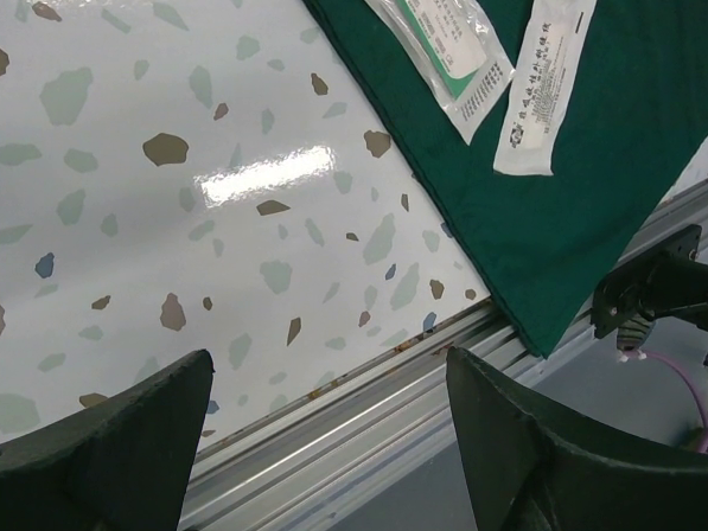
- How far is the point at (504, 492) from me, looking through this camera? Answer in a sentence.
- The camera is separated from the point at (504, 492) by 9.5 cm.
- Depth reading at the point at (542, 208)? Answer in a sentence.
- From the lens, the point at (542, 208) is about 36.6 cm away.
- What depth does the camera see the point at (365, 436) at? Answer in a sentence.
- From the viewpoint of this photo, the point at (365, 436) is 34.1 cm away.
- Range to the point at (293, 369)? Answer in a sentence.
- The point at (293, 369) has a depth from the camera of 28.5 cm.
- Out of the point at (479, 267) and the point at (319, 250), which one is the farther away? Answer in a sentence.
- Of the point at (479, 267) and the point at (319, 250), the camera is farther from the point at (479, 267).
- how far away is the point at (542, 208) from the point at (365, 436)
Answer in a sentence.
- From the point at (365, 436) to the point at (542, 208) it is 22.4 cm.
